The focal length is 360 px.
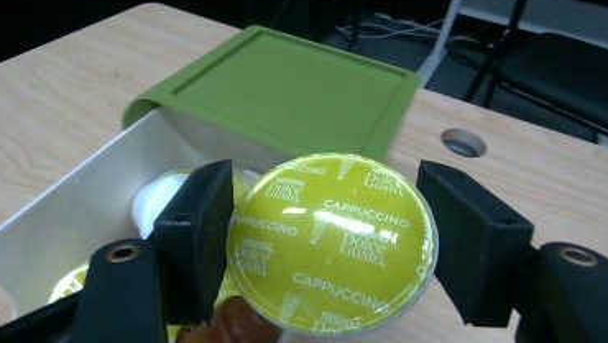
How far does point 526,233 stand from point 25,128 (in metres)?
0.44

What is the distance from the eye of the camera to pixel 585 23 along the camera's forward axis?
55.51 inches

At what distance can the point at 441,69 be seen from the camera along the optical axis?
5.759 feet

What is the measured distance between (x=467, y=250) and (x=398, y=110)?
15.3cm

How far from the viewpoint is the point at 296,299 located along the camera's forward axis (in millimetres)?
74

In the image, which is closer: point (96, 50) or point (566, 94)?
point (96, 50)

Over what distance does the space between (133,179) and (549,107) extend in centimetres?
97.6

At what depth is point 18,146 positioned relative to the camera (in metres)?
0.34

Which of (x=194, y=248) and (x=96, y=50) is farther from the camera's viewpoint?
(x=96, y=50)

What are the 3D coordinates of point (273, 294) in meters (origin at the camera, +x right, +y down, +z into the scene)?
(-0.007, 0.026, 0.076)

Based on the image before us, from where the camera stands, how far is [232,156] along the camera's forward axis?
0.768 feet

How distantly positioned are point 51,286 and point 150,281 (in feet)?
0.58

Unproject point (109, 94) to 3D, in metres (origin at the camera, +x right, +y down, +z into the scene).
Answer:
(-0.230, -0.091, 0.410)

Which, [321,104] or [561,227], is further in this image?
[561,227]

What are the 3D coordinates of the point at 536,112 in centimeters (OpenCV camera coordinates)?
(95.1, -24.3, 149.7)

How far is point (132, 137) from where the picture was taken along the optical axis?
202 mm

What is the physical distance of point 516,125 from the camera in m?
0.44

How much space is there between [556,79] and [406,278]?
1.04 meters

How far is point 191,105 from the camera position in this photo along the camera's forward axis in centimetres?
19.8

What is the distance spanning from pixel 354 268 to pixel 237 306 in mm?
106

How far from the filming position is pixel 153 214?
0.19 m

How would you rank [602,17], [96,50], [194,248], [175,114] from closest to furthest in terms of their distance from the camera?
[194,248]
[175,114]
[96,50]
[602,17]

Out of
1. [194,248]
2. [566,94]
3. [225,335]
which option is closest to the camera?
[194,248]
